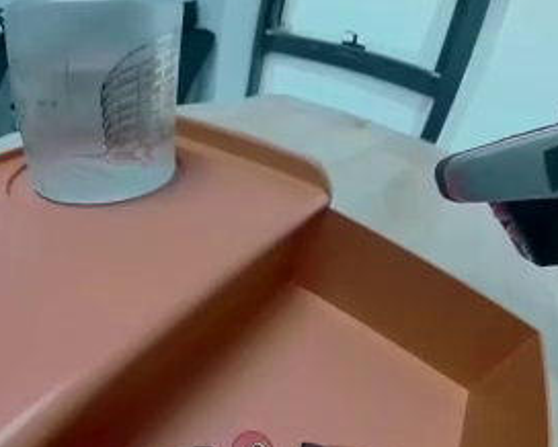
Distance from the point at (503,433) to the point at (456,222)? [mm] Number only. 313
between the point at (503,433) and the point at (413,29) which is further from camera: point at (413,29)
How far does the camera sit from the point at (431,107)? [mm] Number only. 1241
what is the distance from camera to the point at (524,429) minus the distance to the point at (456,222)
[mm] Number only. -283
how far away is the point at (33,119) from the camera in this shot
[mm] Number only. 91
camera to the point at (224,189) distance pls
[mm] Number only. 137
